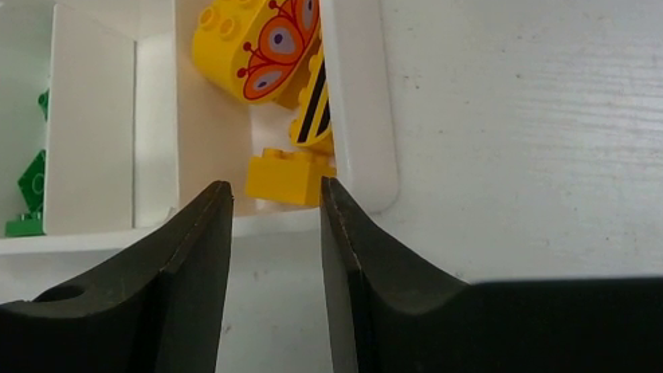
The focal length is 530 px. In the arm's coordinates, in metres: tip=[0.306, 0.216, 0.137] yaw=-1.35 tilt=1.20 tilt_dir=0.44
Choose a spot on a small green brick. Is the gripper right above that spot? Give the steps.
Small green brick: at (30, 183)
Going straight down, the gripper lands at: (402, 220)
Offset right in the image ≈ -0.239 m
Offset up in the image ≈ 0.034 m
Image right, in the arm's axes = (cos(yaw), sin(yaw)) = (cos(-1.35), sin(-1.35)) = (0.219, -0.976)
Image up, in the arm's axes = (-sin(yaw), cos(yaw)) = (0.976, 0.219)
Move = offset right * image right + offset up * image up = -0.239 * (0.219, -0.976) + 0.034 * (0.976, 0.219) = (-0.019, 0.241) m
New position = tip + move = (0.306, 0.216) + (-0.019, 0.241) = (0.287, 0.457) m
Distance to move = sqrt((-0.019)^2 + 0.241^2) = 0.242 m
Lined up (within 0.02 m)? 0.242 >= 0.02, so no
